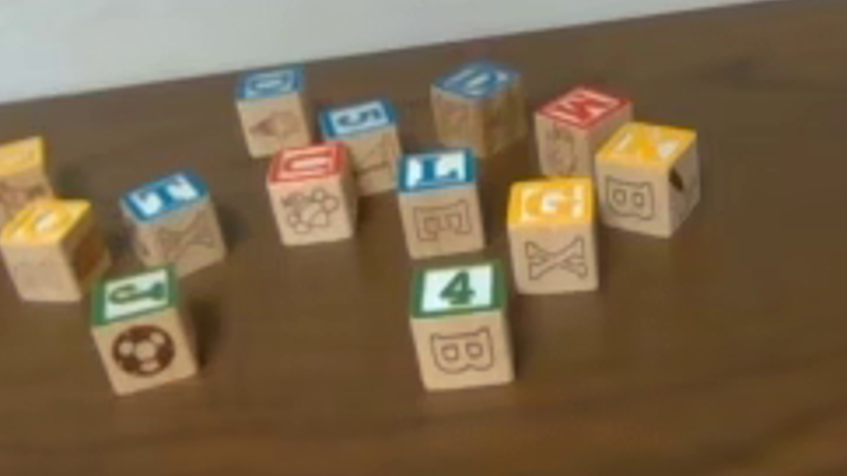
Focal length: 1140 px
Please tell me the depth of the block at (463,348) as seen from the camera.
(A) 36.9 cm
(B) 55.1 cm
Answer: (A)
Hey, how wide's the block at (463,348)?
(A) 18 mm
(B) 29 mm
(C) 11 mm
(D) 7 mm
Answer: (B)
